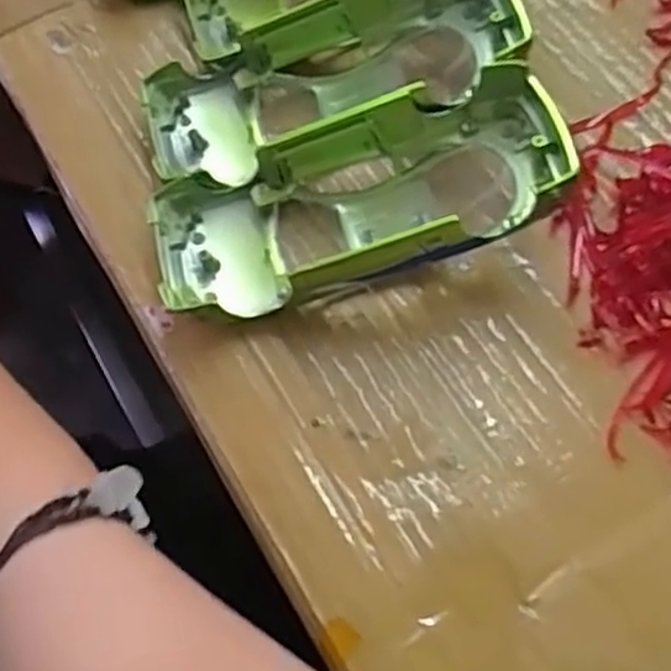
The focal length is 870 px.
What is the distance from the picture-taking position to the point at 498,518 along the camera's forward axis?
0.844 feet

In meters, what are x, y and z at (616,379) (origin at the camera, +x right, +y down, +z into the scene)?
(0.088, 0.014, 0.282)

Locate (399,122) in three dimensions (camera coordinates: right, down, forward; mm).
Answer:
(21, -69, 288)

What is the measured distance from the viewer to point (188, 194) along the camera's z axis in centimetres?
29.6

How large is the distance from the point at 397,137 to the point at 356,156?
1.7cm

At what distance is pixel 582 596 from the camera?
0.249 meters

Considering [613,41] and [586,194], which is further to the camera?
[613,41]

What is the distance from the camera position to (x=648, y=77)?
0.341m

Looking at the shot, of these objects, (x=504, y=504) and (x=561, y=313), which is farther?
(x=561, y=313)

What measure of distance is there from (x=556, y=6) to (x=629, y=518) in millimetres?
210

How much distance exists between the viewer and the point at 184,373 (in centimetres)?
27.8

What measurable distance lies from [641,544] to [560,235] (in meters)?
0.106

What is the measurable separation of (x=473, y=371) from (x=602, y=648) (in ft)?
0.290

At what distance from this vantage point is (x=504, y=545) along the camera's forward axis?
0.254m

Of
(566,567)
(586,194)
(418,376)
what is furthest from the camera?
(586,194)

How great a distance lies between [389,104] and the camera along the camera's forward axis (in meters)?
0.281

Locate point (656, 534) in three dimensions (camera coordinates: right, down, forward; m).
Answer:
(0.092, 0.058, 0.260)

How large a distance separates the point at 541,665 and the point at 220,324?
138 mm

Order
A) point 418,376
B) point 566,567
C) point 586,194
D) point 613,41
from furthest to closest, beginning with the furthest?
1. point 613,41
2. point 586,194
3. point 418,376
4. point 566,567

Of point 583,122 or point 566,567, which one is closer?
point 566,567

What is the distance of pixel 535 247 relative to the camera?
304mm

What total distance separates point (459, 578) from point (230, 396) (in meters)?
0.088

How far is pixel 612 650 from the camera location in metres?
0.242
